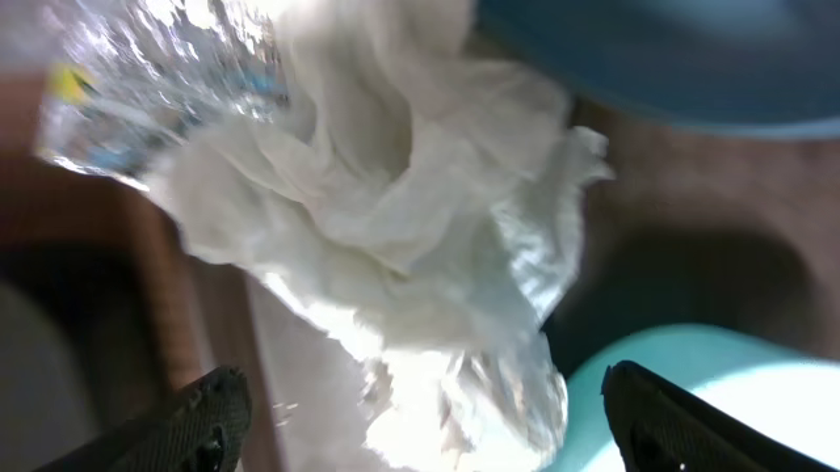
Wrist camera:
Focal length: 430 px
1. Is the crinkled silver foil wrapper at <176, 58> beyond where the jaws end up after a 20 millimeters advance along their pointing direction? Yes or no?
Yes.
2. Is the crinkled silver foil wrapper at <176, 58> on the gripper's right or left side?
Left, as far as I can tell.
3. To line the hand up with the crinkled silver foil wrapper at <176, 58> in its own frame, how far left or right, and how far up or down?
It's 57 millimeters left and 66 millimeters up in the gripper's frame.
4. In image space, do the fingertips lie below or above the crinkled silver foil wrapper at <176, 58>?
The fingertips appear below the crinkled silver foil wrapper at <176, 58> in the 2D image.
